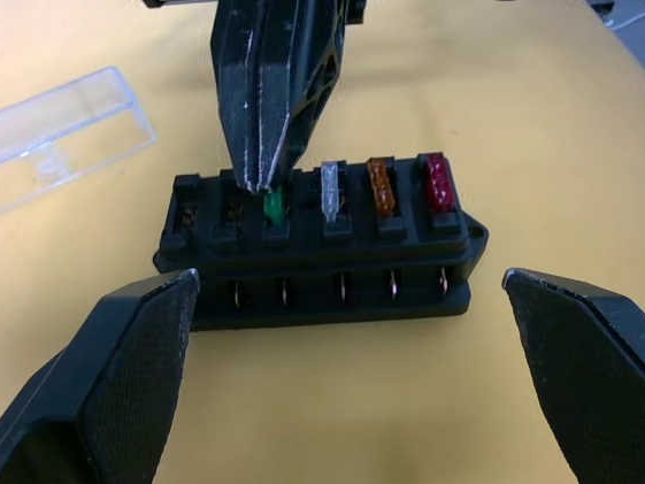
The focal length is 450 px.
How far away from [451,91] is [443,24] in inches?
2.20

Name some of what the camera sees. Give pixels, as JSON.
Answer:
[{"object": "clear cover", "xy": [44, 145]}]

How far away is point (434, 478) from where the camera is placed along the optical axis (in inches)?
4.37

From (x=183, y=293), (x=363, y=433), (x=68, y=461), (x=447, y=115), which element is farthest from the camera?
(x=447, y=115)

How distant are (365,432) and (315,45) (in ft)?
0.330

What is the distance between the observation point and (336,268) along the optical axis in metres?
0.129

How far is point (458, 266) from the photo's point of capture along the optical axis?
12.9cm

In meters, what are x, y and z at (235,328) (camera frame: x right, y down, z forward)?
(-0.028, 0.028, 0.143)

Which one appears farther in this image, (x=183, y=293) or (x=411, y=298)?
(x=411, y=298)

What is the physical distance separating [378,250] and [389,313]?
23 mm

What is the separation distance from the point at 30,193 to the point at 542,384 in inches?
8.00

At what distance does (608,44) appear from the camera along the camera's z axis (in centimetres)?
22.1

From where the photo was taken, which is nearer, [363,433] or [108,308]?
[108,308]

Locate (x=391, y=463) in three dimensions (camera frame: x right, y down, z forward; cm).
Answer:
(1.8, 5.7, 11.5)

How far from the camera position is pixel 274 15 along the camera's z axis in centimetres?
11.0

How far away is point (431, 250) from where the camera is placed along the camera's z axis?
0.416ft

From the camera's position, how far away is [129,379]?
6.6 centimetres

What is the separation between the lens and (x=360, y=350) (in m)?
0.138
